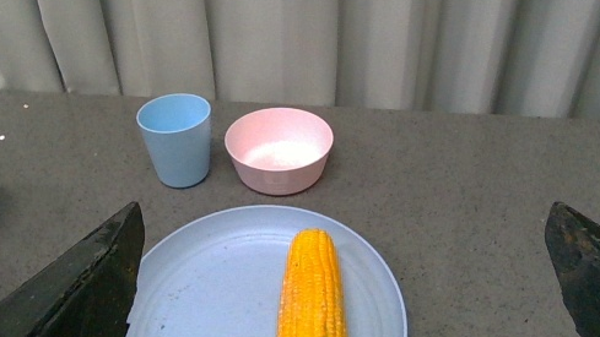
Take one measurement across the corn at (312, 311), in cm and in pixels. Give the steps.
Actual size ≈ 4.6 cm
Edges: (279, 311), (342, 311)
Size in pixels = 342 - 279 = 63 px
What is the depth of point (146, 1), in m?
0.620
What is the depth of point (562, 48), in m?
0.622
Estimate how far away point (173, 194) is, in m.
0.534
